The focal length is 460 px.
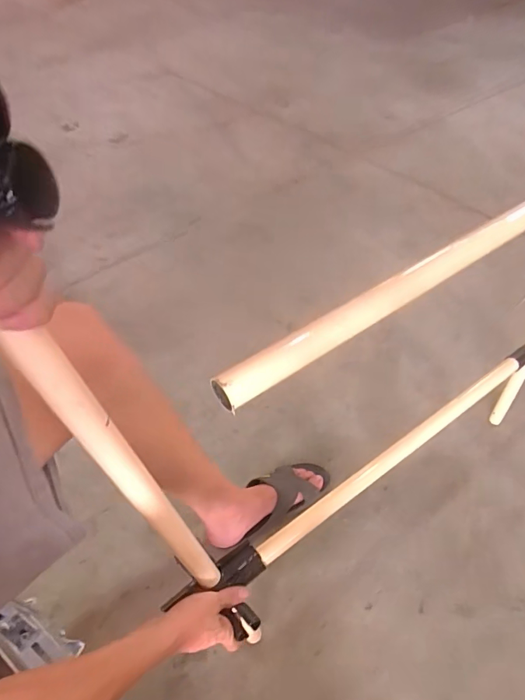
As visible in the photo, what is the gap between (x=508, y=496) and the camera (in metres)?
0.845

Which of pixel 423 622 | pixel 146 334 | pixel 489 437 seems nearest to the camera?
pixel 423 622

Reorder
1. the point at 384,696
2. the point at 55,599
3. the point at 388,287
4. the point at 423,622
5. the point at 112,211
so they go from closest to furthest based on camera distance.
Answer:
the point at 388,287
the point at 384,696
the point at 423,622
the point at 55,599
the point at 112,211

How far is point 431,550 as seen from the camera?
0.752 metres

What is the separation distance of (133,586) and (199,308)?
0.772 metres

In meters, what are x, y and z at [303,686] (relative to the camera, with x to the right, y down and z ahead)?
(0.062, 0.528, 0.637)

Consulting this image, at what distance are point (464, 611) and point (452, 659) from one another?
81 millimetres

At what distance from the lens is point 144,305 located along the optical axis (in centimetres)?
140.0

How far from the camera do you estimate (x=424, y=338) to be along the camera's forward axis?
3.672 feet

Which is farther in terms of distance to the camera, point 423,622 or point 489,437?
point 489,437

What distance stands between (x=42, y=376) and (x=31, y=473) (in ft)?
0.755

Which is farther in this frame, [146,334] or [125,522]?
[146,334]

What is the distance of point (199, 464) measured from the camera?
0.709m

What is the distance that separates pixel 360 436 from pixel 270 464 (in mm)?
224

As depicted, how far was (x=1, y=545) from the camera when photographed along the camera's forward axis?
0.434m

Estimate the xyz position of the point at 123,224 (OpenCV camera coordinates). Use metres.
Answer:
(-0.428, -0.371, 1.616)

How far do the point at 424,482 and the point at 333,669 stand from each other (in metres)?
0.382

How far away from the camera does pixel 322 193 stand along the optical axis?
72.13 inches

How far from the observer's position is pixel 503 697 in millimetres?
581

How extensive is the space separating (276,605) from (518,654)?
15.65 inches

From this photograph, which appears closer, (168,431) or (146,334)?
(168,431)

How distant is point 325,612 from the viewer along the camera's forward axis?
0.709m

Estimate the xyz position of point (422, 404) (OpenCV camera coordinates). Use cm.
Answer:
(37.9, 13.4, 105.5)
